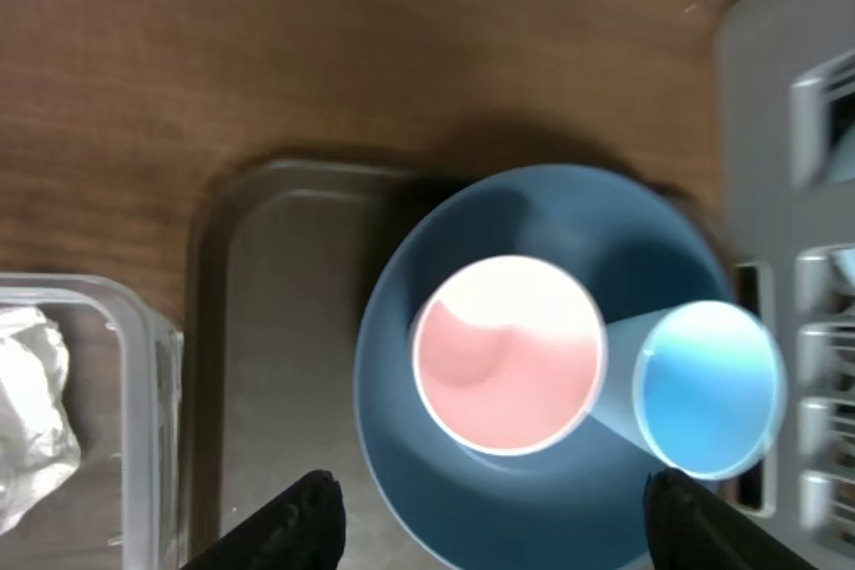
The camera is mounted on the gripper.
Trading the positions of the light-blue cup at (693,388) and the small pink cup at (525,304), which of them, the small pink cup at (525,304) or the light-blue cup at (693,388), moves to the right?
Answer: the small pink cup
If the arm on the image's right takes whichever of the two is further right, which does it take, the small pink cup at (525,304) or the light-blue cup at (693,388)?
Answer: the light-blue cup
